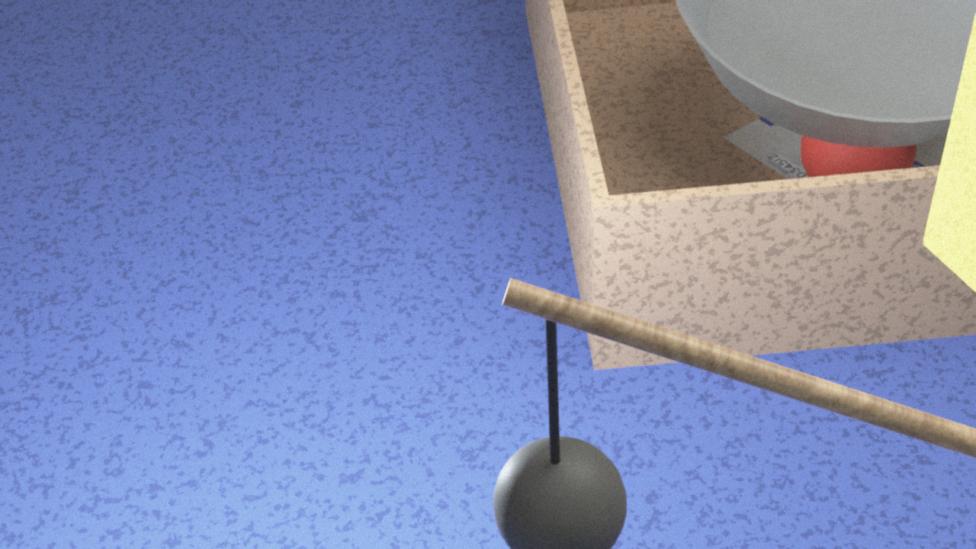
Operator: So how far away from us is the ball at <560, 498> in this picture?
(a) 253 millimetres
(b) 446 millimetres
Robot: a
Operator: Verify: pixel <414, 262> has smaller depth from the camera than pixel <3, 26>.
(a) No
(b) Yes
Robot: b
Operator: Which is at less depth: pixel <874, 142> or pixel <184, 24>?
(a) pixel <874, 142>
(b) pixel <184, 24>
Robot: a
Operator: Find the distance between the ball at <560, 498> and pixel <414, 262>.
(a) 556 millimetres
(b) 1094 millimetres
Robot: a
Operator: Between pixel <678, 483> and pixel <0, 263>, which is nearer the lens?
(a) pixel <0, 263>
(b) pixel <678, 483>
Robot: b
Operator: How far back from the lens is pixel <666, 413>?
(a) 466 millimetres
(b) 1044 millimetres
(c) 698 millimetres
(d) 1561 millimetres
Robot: c
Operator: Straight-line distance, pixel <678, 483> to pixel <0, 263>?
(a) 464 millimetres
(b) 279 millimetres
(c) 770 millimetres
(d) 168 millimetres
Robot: a
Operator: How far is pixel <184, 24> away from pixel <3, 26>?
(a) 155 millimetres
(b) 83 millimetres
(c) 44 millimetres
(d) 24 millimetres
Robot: a
